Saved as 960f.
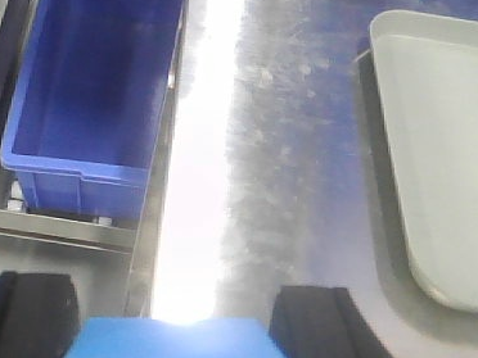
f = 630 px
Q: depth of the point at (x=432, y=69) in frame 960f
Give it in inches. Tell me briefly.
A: Roughly 17.2 inches from the viewpoint.
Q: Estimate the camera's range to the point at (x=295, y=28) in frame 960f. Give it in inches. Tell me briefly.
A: 17.1 inches from the camera.
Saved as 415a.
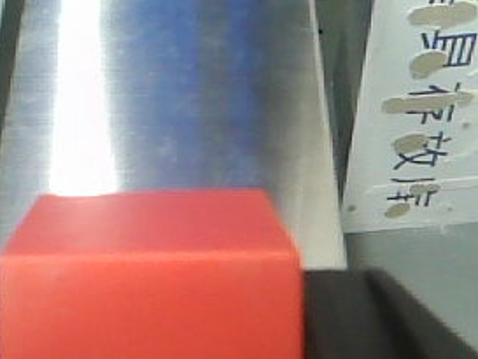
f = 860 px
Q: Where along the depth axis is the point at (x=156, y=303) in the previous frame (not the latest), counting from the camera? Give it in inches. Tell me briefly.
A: About 11.5 inches from the camera.
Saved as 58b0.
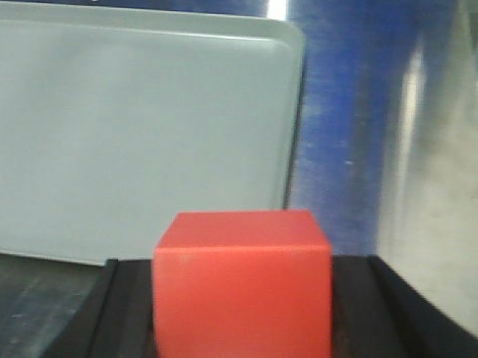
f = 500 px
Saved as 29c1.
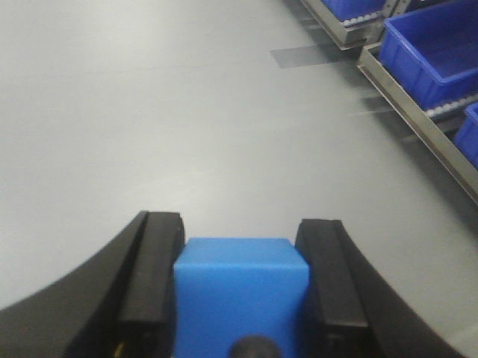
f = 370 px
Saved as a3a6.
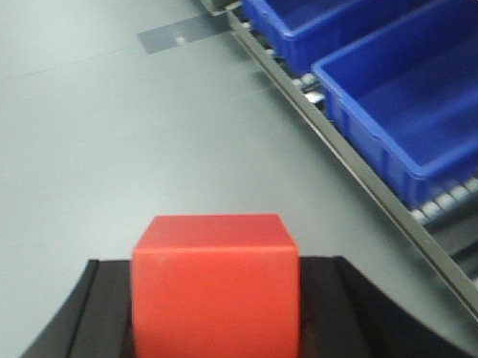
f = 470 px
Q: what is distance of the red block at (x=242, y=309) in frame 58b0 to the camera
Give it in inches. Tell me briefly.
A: Depth: 3.7 inches.
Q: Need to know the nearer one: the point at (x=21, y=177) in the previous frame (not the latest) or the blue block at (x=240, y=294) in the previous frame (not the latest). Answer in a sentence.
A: The blue block at (x=240, y=294) in the previous frame (not the latest) is closest.
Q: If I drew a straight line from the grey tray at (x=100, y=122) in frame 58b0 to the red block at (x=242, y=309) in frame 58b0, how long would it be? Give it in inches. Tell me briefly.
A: Around 11.5 inches.
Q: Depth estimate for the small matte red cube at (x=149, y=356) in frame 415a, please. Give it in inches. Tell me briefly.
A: Maybe 3.7 inches.
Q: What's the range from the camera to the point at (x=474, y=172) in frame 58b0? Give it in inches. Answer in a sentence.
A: The point at (x=474, y=172) in frame 58b0 sits about 12.5 inches away.
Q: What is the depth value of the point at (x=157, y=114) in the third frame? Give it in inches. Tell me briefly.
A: Roughly 14.2 inches.
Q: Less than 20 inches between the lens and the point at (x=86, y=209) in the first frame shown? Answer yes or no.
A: No
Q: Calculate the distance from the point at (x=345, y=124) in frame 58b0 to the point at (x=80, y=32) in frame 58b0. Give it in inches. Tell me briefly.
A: About 9.3 inches.
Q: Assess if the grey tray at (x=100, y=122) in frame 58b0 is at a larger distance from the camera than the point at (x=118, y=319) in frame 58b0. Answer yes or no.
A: Yes
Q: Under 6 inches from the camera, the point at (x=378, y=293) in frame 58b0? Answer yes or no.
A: Yes
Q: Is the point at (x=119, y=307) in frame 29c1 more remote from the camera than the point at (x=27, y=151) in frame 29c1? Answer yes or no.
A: No
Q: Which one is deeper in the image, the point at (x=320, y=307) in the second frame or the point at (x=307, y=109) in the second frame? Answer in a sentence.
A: The point at (x=307, y=109) in the second frame is farther.
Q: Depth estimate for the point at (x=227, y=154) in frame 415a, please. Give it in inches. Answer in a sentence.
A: Its depth is about 12.6 inches.
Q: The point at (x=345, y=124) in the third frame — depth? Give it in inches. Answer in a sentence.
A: That's 13.6 inches.
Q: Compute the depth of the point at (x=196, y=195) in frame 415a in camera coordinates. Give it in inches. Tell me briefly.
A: Depth: 4.6 inches.
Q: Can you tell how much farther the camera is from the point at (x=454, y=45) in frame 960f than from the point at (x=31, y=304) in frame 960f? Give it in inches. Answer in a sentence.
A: Depth difference is 14.1 inches.
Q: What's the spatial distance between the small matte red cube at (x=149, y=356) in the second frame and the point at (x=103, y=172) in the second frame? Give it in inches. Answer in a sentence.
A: It comes to 8.9 inches.
